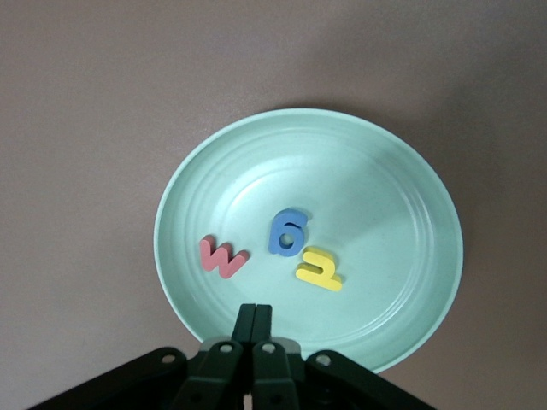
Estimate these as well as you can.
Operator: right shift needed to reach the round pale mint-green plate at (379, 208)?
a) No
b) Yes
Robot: b) Yes
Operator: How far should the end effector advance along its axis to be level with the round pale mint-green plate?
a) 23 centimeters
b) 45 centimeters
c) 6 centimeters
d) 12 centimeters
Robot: c) 6 centimeters
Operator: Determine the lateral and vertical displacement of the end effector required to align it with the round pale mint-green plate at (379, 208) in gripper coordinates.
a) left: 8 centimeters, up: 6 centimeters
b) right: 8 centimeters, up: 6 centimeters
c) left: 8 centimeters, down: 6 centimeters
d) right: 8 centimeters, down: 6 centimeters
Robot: b) right: 8 centimeters, up: 6 centimeters
